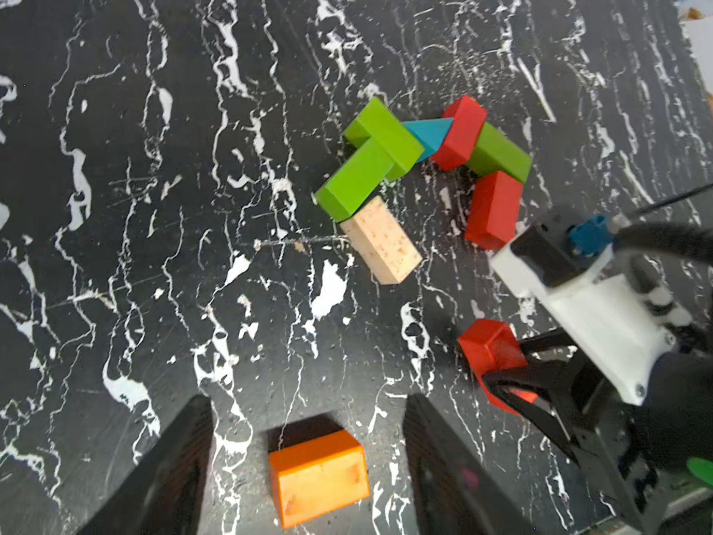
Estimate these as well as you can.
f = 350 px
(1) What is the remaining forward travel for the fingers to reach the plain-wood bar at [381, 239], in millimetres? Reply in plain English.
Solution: Along the tool axis, the plain-wood bar at [381, 239] sits beyond the tool tip by 166 millimetres.
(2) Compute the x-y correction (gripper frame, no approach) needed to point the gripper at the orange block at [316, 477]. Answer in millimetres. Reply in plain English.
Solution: The in-plane displacement from the gripper axis to the orange block at [316, 477] amounts to 4 millimetres right and 142 millimetres down.
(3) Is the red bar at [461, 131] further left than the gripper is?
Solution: no
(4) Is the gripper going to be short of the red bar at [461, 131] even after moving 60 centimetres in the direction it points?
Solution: no
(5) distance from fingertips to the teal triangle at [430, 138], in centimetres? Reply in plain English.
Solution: From the fingertips, the distance to the teal triangle at [430, 138] comes to 25.1 centimetres.
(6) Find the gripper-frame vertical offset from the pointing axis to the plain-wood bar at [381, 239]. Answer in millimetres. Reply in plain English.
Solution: The TCP, moving up or down in the gripper's own frame to center on the plain-wood bar at [381, 239], needs to go 44 millimetres down.
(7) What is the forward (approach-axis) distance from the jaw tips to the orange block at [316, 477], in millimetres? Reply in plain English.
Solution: Along where the gripper points, the separation between its tips and the orange block at [316, 477] is 62 millimetres.
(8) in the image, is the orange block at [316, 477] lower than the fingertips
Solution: Yes.
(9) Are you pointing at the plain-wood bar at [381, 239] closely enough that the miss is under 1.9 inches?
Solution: no
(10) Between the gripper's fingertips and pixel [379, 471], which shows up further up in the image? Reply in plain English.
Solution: In the image, the gripper's fingertips appear further up.
